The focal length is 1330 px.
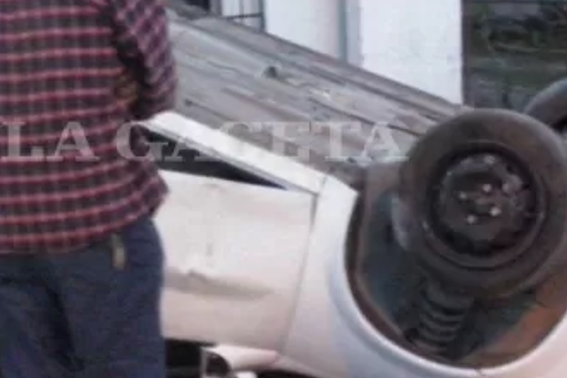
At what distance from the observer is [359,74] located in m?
5.05

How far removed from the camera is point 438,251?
12.3 feet

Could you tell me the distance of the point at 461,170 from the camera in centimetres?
375

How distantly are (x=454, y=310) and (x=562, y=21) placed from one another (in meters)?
12.2

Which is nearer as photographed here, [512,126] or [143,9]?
[143,9]

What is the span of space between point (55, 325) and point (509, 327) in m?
1.49

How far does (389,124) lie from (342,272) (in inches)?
30.0

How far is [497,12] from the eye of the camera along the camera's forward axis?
17009 mm

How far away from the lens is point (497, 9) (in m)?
17.1

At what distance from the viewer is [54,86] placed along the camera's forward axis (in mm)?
2839

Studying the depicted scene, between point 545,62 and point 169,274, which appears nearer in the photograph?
point 169,274

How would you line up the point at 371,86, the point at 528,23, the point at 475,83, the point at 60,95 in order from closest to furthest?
1. the point at 60,95
2. the point at 371,86
3. the point at 475,83
4. the point at 528,23

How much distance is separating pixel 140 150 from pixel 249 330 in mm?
1114

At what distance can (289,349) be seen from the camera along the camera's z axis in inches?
159

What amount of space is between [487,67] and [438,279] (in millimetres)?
9581

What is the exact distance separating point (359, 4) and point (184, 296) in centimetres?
354

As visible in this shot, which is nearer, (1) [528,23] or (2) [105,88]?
(2) [105,88]

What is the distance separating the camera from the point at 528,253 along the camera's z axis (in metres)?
3.68

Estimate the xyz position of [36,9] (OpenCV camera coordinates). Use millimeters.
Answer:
(-525, -382, 2808)

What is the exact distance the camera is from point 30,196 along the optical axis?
9.49ft

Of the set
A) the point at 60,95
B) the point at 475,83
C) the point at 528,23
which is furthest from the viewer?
the point at 528,23

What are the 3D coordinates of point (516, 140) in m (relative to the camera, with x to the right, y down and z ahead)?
(0.64, -0.14, 3.72)

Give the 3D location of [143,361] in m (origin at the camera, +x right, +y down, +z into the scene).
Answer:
(-0.32, 0.39, 3.04)
